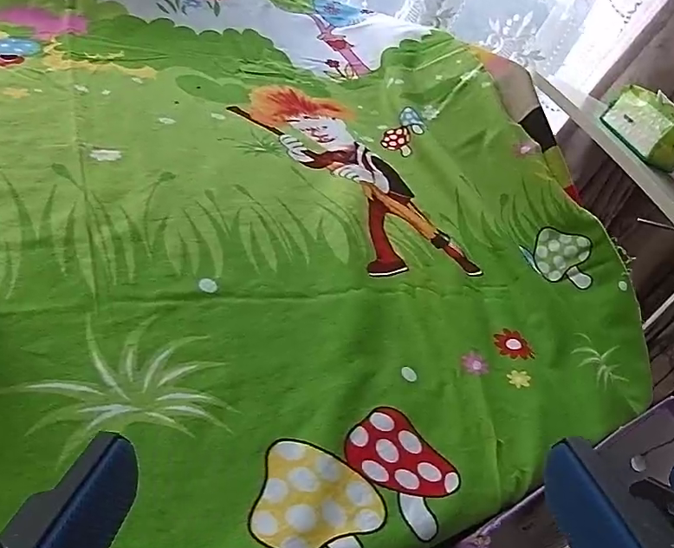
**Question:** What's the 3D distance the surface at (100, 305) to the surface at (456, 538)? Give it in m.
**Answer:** 0.213 m

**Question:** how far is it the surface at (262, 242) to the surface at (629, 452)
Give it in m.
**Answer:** 0.396 m

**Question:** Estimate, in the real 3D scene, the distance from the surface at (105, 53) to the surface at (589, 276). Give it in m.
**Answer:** 0.487 m

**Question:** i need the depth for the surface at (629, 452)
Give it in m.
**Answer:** 0.441 m

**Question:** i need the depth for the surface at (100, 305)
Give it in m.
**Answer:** 0.242 m

